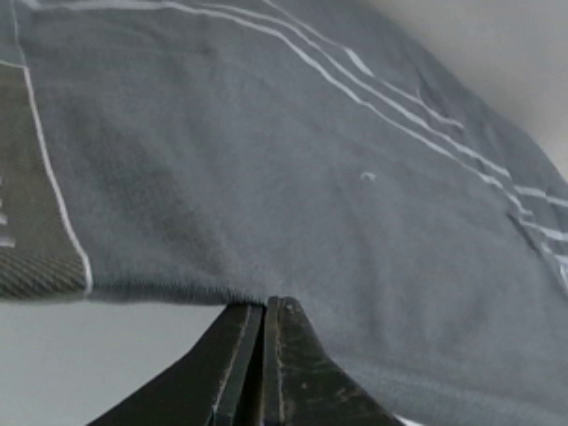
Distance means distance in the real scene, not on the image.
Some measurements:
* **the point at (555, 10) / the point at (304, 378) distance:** 49.8cm.
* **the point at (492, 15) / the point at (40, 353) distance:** 38.4cm.
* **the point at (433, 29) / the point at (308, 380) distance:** 49.1cm.
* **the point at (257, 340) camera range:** 11.7cm.
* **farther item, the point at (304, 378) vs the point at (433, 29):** The point at (433, 29).
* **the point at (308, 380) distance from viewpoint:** 9.6cm.
